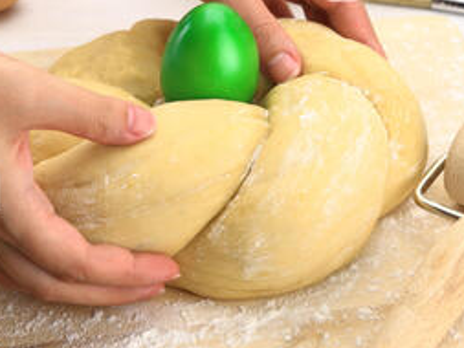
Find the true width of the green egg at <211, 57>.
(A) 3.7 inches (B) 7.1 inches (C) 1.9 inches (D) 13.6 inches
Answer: (C)
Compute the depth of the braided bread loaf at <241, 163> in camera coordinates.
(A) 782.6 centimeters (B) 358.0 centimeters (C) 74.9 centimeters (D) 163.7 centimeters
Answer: (C)
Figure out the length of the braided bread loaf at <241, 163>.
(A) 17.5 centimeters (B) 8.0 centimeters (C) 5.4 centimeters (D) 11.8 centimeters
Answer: (A)
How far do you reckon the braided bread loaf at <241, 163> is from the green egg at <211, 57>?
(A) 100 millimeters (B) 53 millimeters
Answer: (B)
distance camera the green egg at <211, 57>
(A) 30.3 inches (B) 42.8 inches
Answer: (A)
